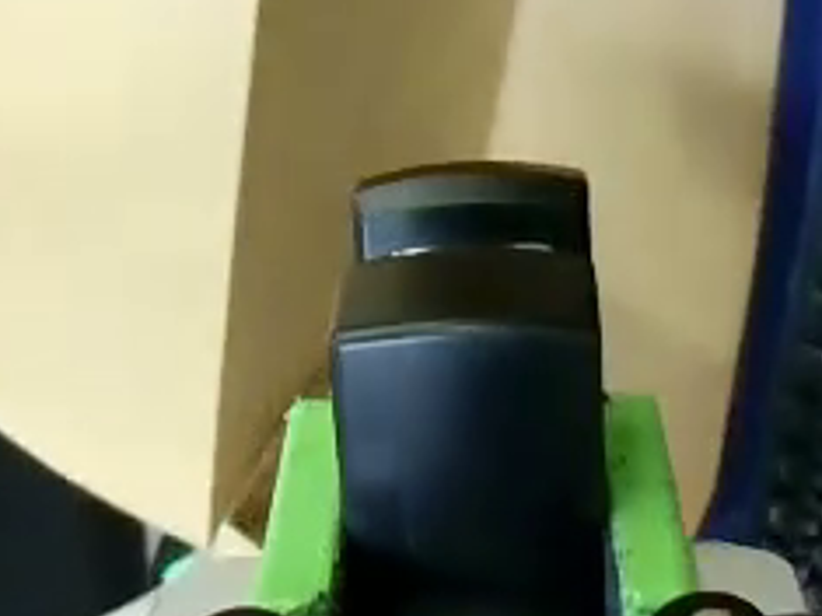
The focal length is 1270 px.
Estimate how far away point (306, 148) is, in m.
0.26
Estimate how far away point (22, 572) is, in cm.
177.6
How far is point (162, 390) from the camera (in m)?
0.28
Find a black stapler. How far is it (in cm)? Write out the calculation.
Pixel: (470, 334)
Edge pixels: (339, 553), (608, 542)
Span in pixels = sqrt((608 - 339)^2 + (553 - 542)^2) = 269 px
Actual span ≈ 2.7 cm
Depth = focal length * actual span / span in pixels = 1270 * 2.7 / 269 = 12.7 cm
